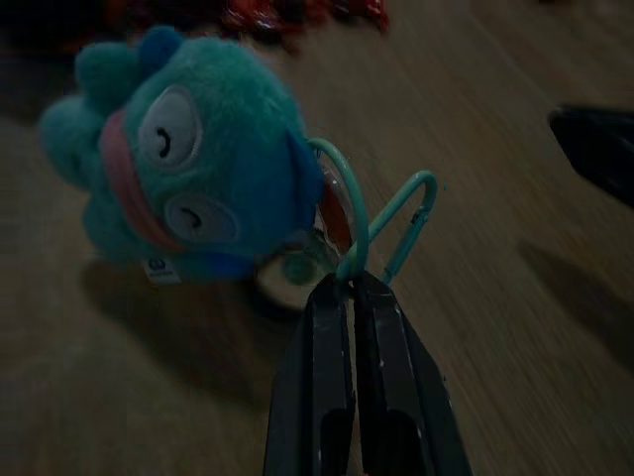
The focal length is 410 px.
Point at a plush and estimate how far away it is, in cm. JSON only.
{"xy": [179, 134], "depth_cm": 10.6}
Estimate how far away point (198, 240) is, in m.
0.118
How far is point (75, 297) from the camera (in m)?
0.163
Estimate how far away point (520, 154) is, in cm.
26.5
